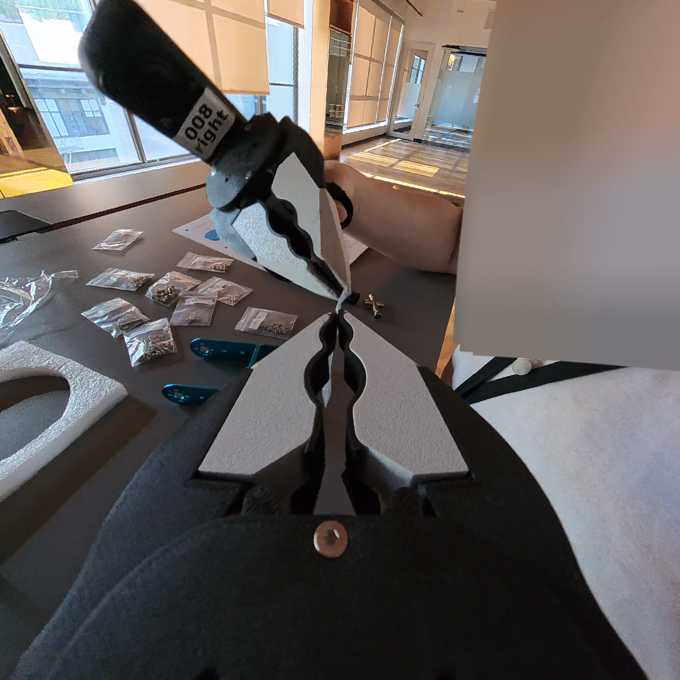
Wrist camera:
range to the point at (107, 338) (centimetres) = 28.2
the point at (244, 124) camera distance (centimetres) = 20.9
the point at (417, 239) camera range (centimetres) = 37.6
